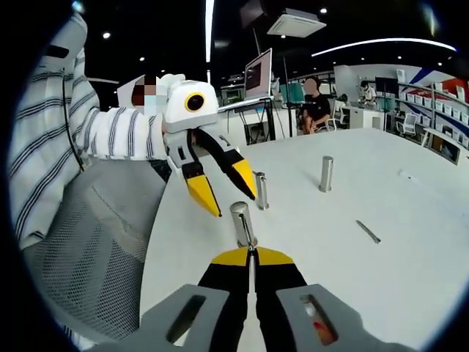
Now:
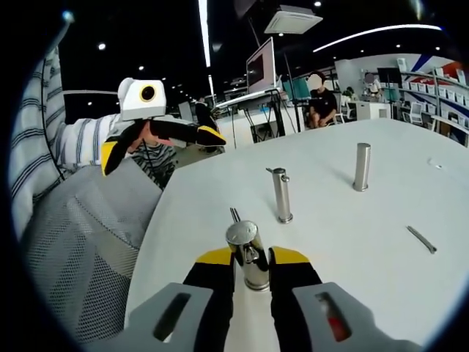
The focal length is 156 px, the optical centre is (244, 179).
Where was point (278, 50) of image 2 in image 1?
[278, 53]
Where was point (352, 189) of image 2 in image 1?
[318, 190]
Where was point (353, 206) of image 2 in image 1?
[315, 202]
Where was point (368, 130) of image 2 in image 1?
[350, 139]
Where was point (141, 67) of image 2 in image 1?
[141, 58]
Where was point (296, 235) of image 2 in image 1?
[270, 218]
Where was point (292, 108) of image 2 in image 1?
[285, 110]
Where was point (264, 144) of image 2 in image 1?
[254, 147]
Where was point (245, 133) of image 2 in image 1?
[238, 131]
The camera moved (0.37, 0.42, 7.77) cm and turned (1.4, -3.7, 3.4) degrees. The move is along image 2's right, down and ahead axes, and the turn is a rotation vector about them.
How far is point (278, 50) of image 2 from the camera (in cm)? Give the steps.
Match in image 1: (278, 53)
Lens distortion: too large to triangulate
Depth by eye ≈ 137.0 cm
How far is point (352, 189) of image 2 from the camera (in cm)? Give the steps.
Match in image 1: (318, 190)
Lens distortion: too large to triangulate
Depth by eye ≈ 18.2 cm
